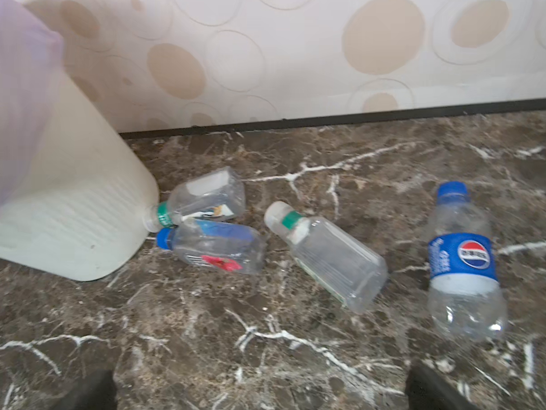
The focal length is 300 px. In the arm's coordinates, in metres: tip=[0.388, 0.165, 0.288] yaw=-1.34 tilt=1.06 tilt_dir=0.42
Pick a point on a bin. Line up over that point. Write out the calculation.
Bin: pixel (73, 205)
Spot straight below the gripper: (341, 402)
Error right in the image ~ -0.285 m
Error up in the image ~ 0.202 m
Image right, in the arm's axes = (cos(yaw), sin(yaw)) = (cos(-1.34), sin(-1.34)) = (0.229, -0.973)
Image up, in the arm's axes = (-sin(yaw), cos(yaw)) = (0.973, 0.229)
Move = error right * image right + error up * image up = -0.285 * (0.229, -0.973) + 0.202 * (0.973, 0.229) = (0.131, 0.324) m
New position = tip + move = (0.388, 0.165) + (0.131, 0.324) = (0.519, 0.489) m
Distance to move = sqrt(0.131**2 + 0.324**2) = 0.349 m
Lined up to begin with (within 0.02 m)? 0.349 >= 0.02, so no
